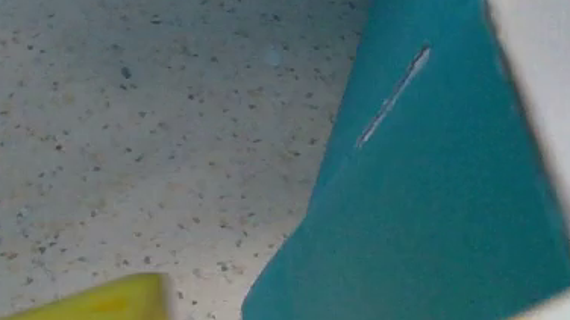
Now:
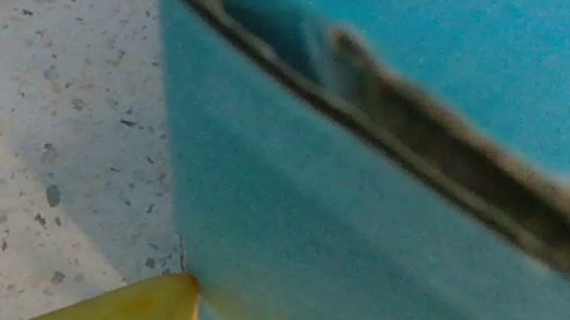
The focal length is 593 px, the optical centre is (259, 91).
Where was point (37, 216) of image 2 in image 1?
[120, 85]
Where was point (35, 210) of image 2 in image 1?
[118, 82]
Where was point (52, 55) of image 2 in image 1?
out of view
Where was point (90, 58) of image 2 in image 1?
out of view
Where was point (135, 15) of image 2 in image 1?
out of view
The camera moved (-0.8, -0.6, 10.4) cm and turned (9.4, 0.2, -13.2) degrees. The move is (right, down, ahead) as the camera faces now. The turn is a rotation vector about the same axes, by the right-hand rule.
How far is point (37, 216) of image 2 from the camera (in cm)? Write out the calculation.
Same point in image 1: (120, 85)
Lens distortion: small
Corrected for the turn = (120, 85) rotated by (-9.4, -0.2, 13.2) degrees = (111, 150)
Disparity in x = 111 - 37 = 74 px
Pixels from centre = 111 - 259 = -148 px
Depth = (focal length * move right - pixels from centre * move ahead) / disparity = (593 * (-0.8) - (-148) * 10.4) / 74 = (-474.4 - (-1539.2)) / 74 = 1064.8 / 74 = 14.4 cm
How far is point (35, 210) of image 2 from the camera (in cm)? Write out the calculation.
Same point in image 1: (118, 82)
Lens distortion: small
Corrected for the turn = (118, 82) rotated by (-9.4, -0.2, 13.2) degrees = (110, 146)
Disparity in x = 110 - 35 = 75 px
Pixels from centre = 110 - 259 = -149 px
Depth = (focal length * move right - pixels from centre * move ahead) / disparity = (593 * (-0.8) - (-149) * 10.4) / 75 = (-474.4 - (-1549.6)) / 75 = 1075.2 / 75 = 14.3 cm
